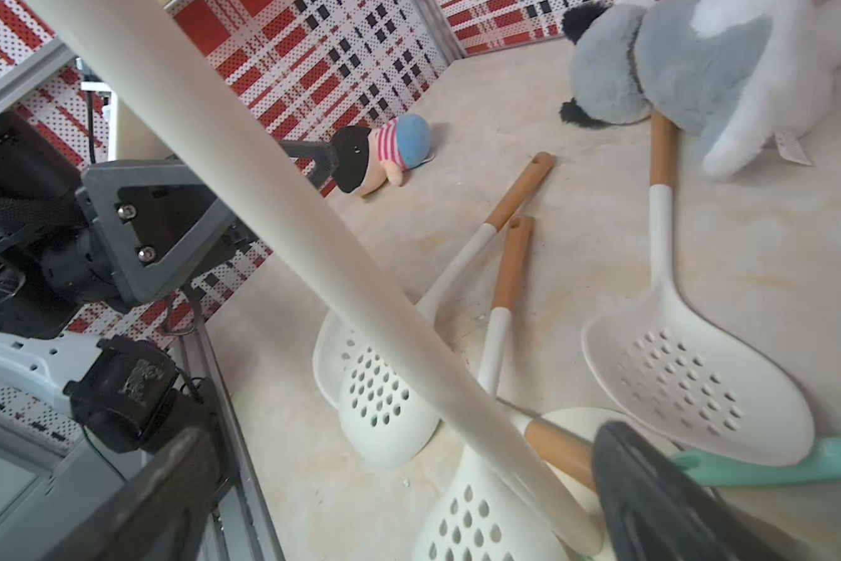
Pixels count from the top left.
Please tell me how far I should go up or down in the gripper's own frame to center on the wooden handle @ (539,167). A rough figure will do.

down by 3 in

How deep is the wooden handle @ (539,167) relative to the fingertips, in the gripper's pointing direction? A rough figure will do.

15 in

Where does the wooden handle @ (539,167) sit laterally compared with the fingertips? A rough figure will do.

right by 6 in

